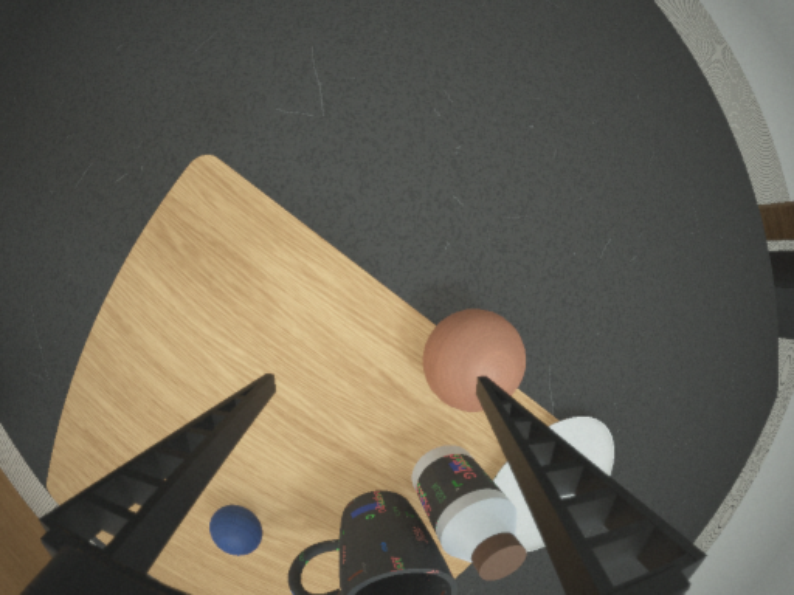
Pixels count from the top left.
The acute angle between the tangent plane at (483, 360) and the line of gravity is 69 degrees.
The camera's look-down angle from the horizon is 78 degrees.
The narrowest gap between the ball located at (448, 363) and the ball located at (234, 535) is 6.6 in.
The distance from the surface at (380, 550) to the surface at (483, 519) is 2.5 in.
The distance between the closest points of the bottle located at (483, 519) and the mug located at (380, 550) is 0.2 in.
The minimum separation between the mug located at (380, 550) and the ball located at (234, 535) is 1.1 in.
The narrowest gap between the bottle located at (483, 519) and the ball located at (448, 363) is 1.8 in.
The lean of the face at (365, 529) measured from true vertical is 4 degrees.
